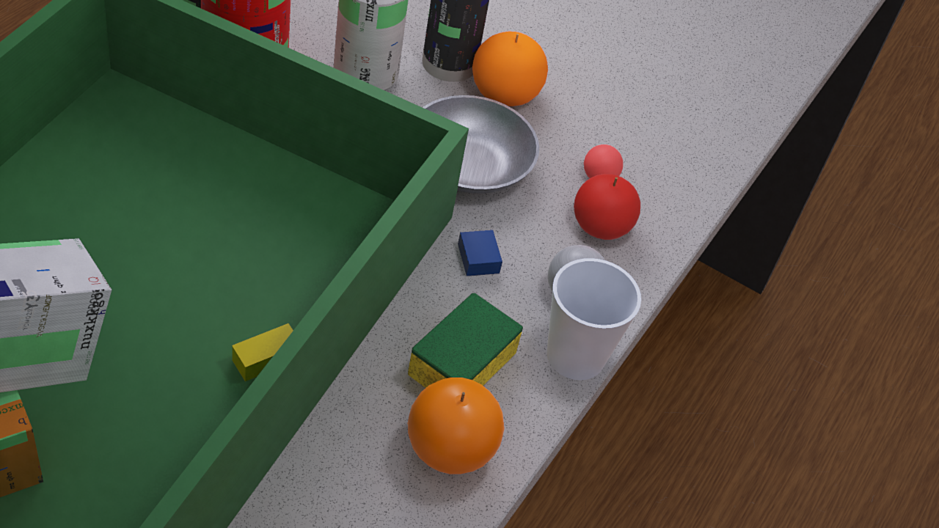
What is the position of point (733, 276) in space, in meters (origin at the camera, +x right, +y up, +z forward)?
(0.459, -0.022, 2.258)

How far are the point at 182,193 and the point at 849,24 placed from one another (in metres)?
0.824

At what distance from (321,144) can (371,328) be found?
0.205 meters

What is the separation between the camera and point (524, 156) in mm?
1306

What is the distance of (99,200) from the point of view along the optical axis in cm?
120.9

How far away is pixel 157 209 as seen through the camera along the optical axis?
1212 mm

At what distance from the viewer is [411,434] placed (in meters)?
1.045

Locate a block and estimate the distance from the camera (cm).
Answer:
[258,351], 109.7 cm

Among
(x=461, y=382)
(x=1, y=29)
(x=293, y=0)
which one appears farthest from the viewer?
(x=1, y=29)

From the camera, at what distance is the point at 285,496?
1.039 meters

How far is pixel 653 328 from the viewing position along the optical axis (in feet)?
7.106

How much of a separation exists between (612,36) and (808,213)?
3.419ft

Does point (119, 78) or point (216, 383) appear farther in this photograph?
point (119, 78)

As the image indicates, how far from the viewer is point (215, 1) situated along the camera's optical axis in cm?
125.3

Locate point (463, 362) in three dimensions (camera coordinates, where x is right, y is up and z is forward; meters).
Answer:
(-0.005, -0.083, 1.101)

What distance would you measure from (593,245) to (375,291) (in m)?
0.252

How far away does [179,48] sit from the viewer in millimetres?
1257

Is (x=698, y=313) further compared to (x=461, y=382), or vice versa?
(x=698, y=313)
